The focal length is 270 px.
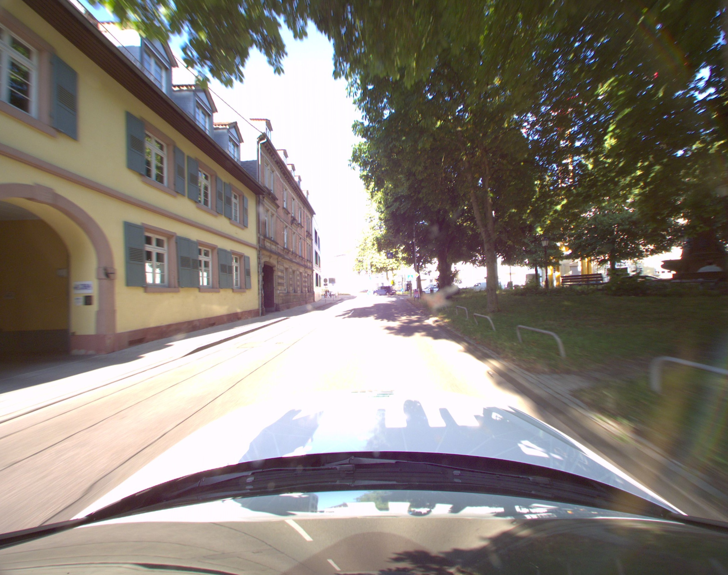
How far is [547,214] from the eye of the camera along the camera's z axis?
14.0m

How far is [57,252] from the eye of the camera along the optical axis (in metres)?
8.20

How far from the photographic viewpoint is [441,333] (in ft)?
29.2

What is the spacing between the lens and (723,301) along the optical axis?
7178 millimetres

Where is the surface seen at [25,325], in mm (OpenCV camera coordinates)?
(-10281, 1183, 8154)

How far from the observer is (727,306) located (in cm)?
677

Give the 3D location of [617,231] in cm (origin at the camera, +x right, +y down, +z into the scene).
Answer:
(2325, -503, 2547)

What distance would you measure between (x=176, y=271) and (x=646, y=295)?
16668 mm

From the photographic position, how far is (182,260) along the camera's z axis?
10342 mm

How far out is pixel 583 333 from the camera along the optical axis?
6278 mm

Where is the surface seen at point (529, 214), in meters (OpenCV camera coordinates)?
(8.21, -3.60, 14.00)

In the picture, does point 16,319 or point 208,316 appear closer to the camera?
point 16,319

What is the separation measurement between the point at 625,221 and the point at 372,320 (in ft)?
82.4

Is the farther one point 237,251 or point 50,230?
point 237,251

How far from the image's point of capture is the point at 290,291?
24.4 m

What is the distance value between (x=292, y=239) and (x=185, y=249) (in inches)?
599

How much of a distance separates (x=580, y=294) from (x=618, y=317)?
451 centimetres

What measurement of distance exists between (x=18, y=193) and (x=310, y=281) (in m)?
28.2

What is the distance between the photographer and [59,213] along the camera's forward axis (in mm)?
6685

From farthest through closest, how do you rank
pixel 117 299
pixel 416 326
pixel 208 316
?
pixel 208 316, pixel 416 326, pixel 117 299

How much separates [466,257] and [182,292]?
18503mm

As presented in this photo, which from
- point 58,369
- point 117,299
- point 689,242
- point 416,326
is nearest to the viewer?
point 58,369

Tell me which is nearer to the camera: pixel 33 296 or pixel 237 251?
pixel 33 296
